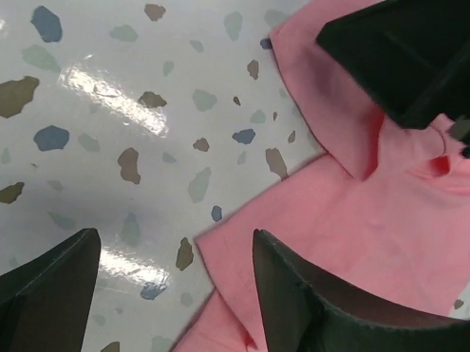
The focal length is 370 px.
How far should I advance the hand so its fingertips are level with the pink cloth @ (390, 212)? No need to be exact. Reply in plain English.

Something like 0.09 metres.

Which direction, left or right, aligns the end effector with the pink cloth @ (390, 212)? Reply in plain English.

Right for the pink cloth @ (390, 212).

